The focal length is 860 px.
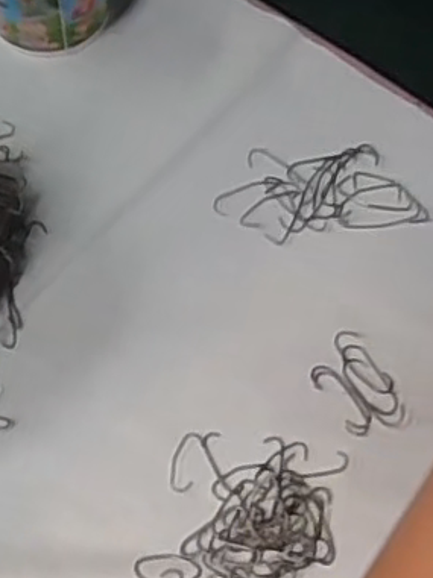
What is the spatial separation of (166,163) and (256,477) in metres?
0.200

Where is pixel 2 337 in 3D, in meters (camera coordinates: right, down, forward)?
(-0.119, 0.027, 0.470)

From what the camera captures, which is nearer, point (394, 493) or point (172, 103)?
point (394, 493)

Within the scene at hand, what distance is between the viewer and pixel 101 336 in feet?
1.549

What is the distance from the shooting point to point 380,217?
513 millimetres

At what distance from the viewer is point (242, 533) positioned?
432 mm

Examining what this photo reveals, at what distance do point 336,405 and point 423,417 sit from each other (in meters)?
0.045

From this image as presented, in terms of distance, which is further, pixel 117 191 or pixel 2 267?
pixel 117 191

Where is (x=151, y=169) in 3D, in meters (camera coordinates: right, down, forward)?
(-0.040, -0.074, 0.525)

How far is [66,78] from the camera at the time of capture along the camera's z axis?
0.551 m

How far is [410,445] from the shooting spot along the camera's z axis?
0.453m

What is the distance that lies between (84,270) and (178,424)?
105 mm

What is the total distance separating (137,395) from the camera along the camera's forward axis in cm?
46.2

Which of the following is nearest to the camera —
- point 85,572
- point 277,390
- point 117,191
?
point 85,572

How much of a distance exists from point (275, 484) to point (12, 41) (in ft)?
1.079

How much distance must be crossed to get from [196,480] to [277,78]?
10.41 inches

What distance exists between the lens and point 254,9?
57.1 cm

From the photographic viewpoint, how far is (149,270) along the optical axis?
491 mm

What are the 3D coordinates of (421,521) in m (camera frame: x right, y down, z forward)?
(0.094, 0.106, 0.400)

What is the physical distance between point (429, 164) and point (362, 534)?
0.739 ft

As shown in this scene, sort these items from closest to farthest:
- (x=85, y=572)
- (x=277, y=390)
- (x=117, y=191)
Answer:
1. (x=85, y=572)
2. (x=277, y=390)
3. (x=117, y=191)

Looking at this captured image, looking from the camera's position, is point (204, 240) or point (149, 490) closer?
point (149, 490)

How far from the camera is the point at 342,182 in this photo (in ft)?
1.721
